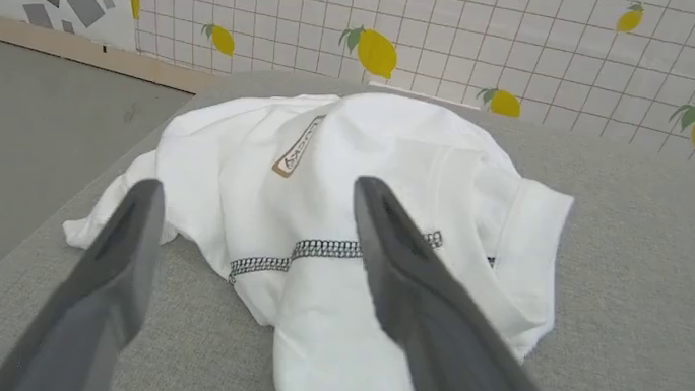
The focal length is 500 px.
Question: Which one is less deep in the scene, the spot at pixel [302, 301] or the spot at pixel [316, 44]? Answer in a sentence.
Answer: Of the spot at pixel [302, 301] and the spot at pixel [316, 44], the lower depth value goes to the spot at pixel [302, 301].

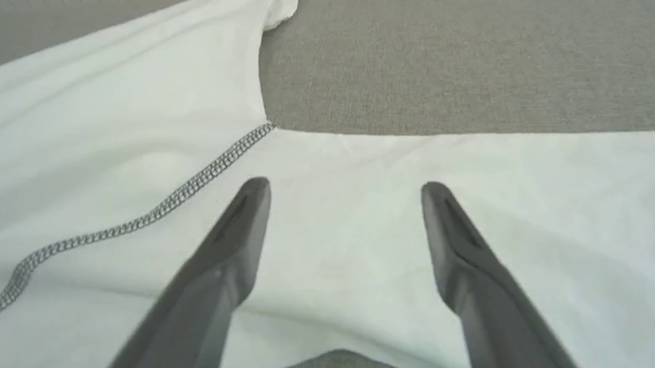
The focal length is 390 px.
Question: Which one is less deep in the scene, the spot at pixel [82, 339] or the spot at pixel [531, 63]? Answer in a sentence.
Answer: Of the spot at pixel [82, 339] and the spot at pixel [531, 63], the lower depth value goes to the spot at pixel [82, 339].

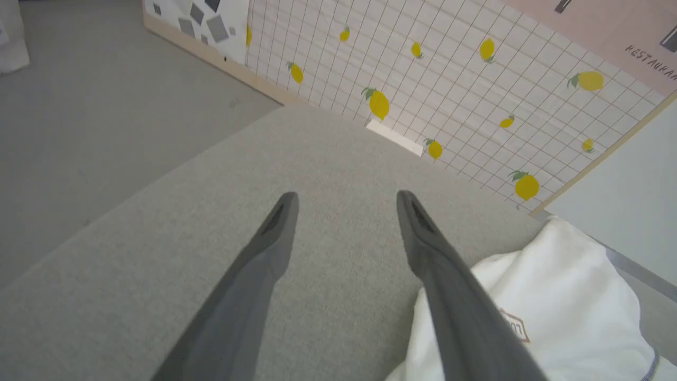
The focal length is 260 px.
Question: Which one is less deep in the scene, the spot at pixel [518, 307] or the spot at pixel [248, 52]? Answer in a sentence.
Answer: Of the spot at pixel [518, 307] and the spot at pixel [248, 52], the lower depth value goes to the spot at pixel [518, 307].

